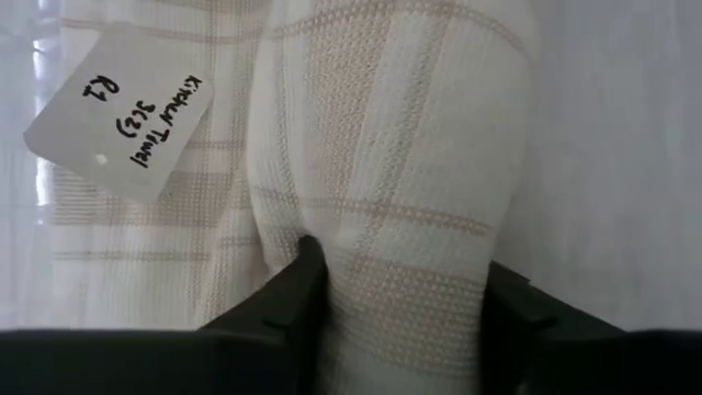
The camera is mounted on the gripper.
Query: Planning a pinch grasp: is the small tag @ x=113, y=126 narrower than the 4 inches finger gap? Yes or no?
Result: yes
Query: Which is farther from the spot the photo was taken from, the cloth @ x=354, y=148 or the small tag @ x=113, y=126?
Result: the small tag
